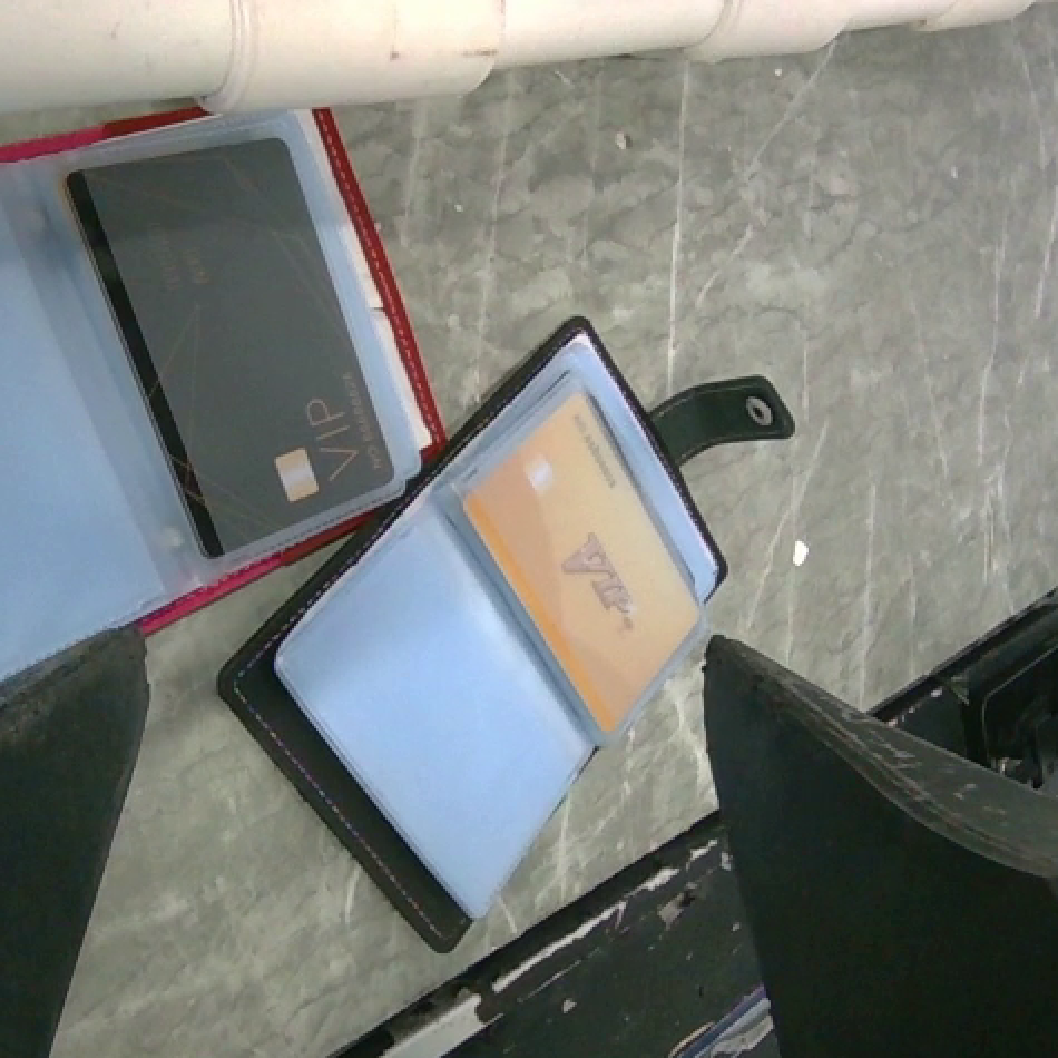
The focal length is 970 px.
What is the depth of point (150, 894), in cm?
21.3
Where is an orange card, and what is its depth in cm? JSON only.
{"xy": [557, 511], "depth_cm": 27.0}
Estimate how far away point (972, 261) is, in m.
0.448
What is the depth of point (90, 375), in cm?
19.9
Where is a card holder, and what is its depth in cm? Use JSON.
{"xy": [402, 691], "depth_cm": 24.2}
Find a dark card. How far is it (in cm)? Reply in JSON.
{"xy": [197, 221], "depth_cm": 21.2}
